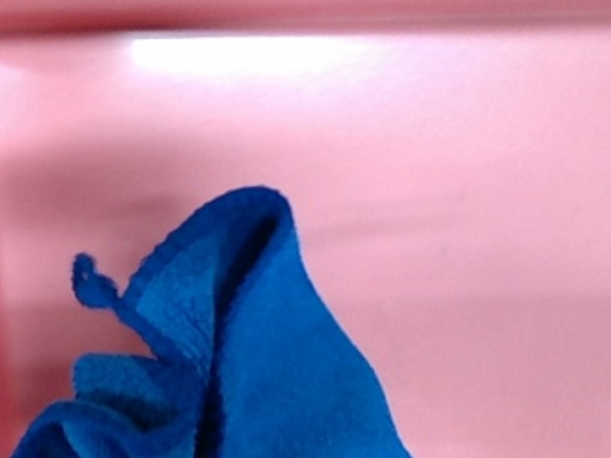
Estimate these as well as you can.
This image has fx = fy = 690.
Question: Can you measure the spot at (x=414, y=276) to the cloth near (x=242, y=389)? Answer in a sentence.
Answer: Measured in 3D, the distance from the spot at (x=414, y=276) to the cloth near (x=242, y=389) is 139 millimeters.

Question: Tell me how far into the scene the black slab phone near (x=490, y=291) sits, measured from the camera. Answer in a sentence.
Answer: I don't see any black slab phone in this image.

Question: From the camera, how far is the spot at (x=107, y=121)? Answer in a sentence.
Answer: The z-distance from the camera to the spot at (x=107, y=121) is 246 millimeters.

